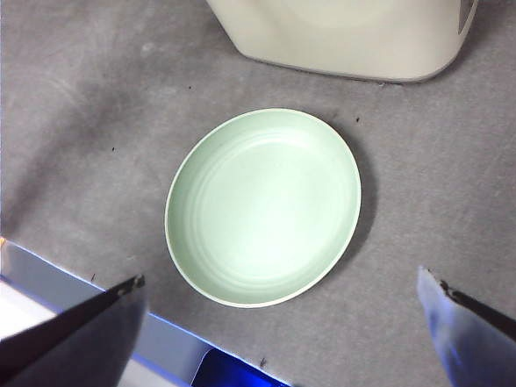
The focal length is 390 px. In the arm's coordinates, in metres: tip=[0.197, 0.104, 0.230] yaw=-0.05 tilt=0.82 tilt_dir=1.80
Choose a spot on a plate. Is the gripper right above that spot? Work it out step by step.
Plate: at (263, 206)
Going straight down, the gripper lands at: (361, 342)
Error right in the image: about -0.085 m
Error up in the image: about 0.127 m
Image right, in the arm's axes = (cos(yaw), sin(yaw)) = (cos(-0.05), sin(-0.05)) = (0.999, -0.050)
Image up, in the arm's axes = (-sin(yaw), cos(yaw)) = (0.050, 0.999)
Move = error right * image right + error up * image up = -0.085 * (0.999, -0.050) + 0.127 * (0.050, 0.999) = (-0.079, 0.131) m
Target = tip + move = (0.197, 0.104) + (-0.079, 0.131) = (0.118, 0.235) m
Distance to move = sqrt((-0.079)^2 + 0.131^2) = 0.153 m
Lined up (within 0.02 m)? 0.153 >= 0.02, so no
